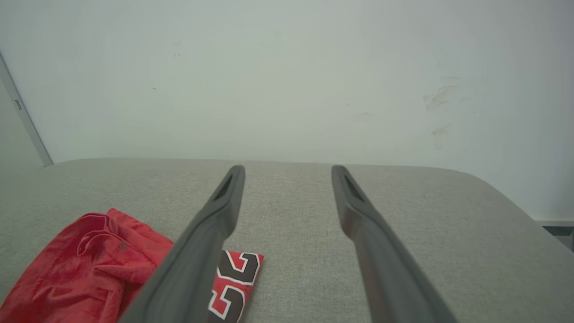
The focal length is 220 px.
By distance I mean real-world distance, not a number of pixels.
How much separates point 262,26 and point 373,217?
0.63m

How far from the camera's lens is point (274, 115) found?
2.174 feet

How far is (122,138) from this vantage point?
0.79 m

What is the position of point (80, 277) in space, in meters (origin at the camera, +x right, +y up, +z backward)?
(-0.201, -0.117, -0.204)

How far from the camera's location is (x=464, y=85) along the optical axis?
0.55 meters

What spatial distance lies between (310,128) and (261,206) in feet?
1.24

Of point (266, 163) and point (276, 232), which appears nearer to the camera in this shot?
point (276, 232)

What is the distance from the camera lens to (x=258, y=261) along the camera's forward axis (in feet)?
0.79

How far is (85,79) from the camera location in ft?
2.35

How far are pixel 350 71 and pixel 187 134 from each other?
0.55m

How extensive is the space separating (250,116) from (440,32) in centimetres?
53.9

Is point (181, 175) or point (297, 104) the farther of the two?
point (297, 104)

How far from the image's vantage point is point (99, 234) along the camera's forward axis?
0.21 m

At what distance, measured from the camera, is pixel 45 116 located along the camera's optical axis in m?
0.81

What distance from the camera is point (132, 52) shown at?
2.150 ft

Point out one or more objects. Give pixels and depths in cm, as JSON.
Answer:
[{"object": "garment", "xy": [89, 251], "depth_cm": 20.9}]

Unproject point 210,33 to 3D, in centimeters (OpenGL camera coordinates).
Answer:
(-20.7, 34.6, -60.0)

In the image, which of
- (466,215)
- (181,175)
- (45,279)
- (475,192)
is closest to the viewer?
(45,279)
